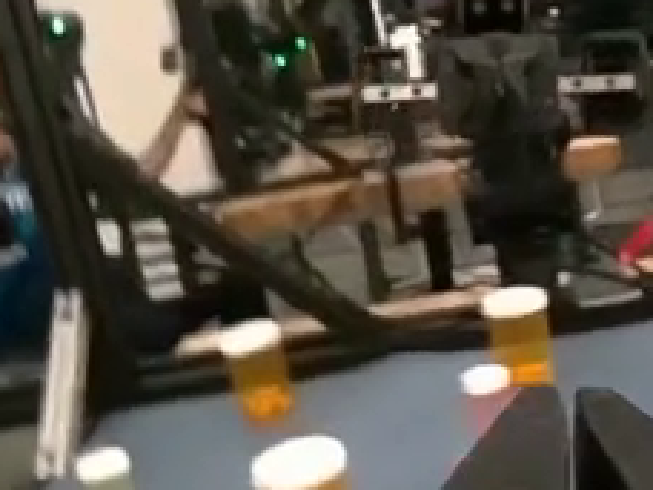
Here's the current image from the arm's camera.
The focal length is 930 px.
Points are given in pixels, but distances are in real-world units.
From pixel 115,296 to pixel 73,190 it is 10 centimeters.
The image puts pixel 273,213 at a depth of 190 centimeters.
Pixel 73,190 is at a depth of 82 centimeters.
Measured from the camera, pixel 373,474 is 60 centimeters away.
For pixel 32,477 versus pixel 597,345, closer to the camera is pixel 597,345.
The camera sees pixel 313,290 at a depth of 87 centimeters.
